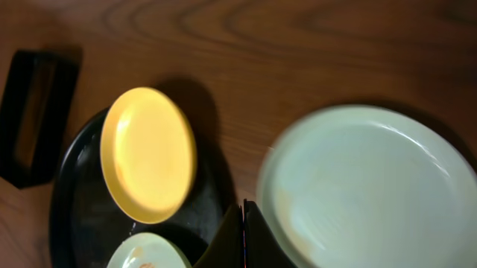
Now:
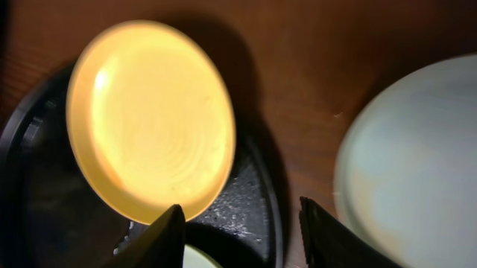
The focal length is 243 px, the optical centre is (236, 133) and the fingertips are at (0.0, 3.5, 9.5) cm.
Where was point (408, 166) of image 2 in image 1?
[315, 187]
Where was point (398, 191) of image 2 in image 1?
[308, 205]
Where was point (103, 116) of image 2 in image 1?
[122, 147]
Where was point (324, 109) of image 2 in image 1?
[261, 143]
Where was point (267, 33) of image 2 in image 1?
[226, 90]
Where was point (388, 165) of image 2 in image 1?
[301, 186]
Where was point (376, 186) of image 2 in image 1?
[293, 200]
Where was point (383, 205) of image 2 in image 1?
[297, 215]
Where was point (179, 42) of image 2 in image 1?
[166, 99]
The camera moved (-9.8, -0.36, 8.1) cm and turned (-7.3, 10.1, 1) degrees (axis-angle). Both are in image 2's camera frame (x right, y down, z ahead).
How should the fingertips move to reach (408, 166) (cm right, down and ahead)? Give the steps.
In image 1: (315, 187)
Lens distortion: small
Corrected for the turn = (315, 187) rotated by (7.3, -10.1, -1) degrees = (269, 153)
Parallax in x = 269 - 408 = -139 px
Pixels from centre = 269 - 236 = 33 px
Depth = (focal length * move right - pixels from centre * move ahead) / parallax = (243 * (-9.8) - 33 * 8.1) / (-139) = (-2381.4 - 267.3) / (-139) = -2648.7 / (-139) = 19.1 cm
Right of the camera ≈ 13.7 cm
Down from the camera ≈ 2.7 cm
From the fingertips = (right, down, depth) - fingertips = (13.7, 2.7, 19.1) - (0.0, 3.5, 9.5) = (13.7, -0.8, 9.6) cm
If I closed now, would that point be between the fingertips? no
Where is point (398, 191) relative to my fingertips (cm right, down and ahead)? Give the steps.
In image 1: (308, 205)
Lens distortion: small
Corrected for the turn = (308, 205) rotated by (7.3, -10.1, -1) degrees = (263, 170)
Parallax in x = 263 - 398 = -135 px
Pixels from centre = 263 - 236 = 27 px
Depth = (focal length * move right - pixels from centre * move ahead) / parallax = (243 * (-9.8) - 27 * 8.1) / (-135) = (-2381.4 - 218.7) / (-135) = -2600.1 / (-135) = 19.3 cm
Right of the camera ≈ 13.0 cm
Down from the camera ≈ 4.7 cm
From the fingertips = (right, down, depth) - fingertips = (13.0, 4.7, 19.3) - (0.0, 3.5, 9.5) = (13.0, 1.2, 9.8) cm
If I closed now, would that point be between the fingertips? no
